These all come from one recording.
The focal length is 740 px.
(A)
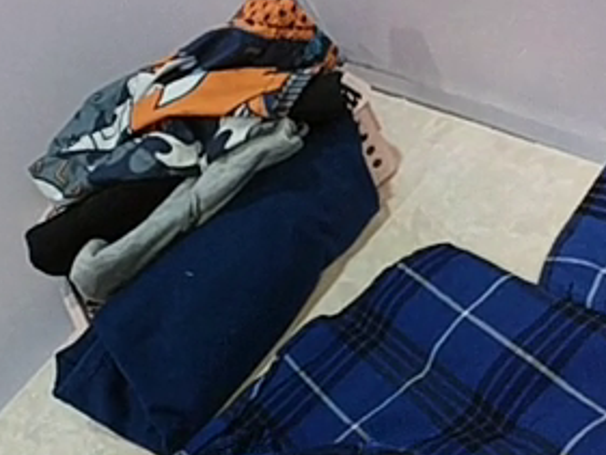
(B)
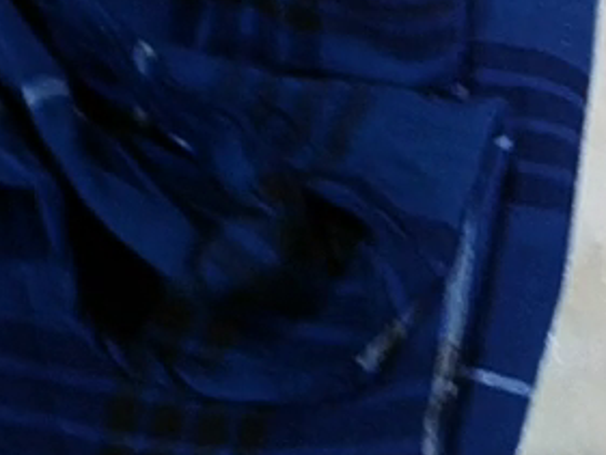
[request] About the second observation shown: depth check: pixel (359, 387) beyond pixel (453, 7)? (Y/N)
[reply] N.
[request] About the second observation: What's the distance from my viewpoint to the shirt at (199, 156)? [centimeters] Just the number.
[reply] 13.5
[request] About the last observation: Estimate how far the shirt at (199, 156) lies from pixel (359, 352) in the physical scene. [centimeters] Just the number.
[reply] 4.6
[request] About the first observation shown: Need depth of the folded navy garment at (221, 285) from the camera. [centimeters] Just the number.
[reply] 52.3
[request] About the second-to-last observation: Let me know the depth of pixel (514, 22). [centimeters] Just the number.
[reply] 51.6
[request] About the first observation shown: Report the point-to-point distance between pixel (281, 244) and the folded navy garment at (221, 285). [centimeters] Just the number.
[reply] 5.3
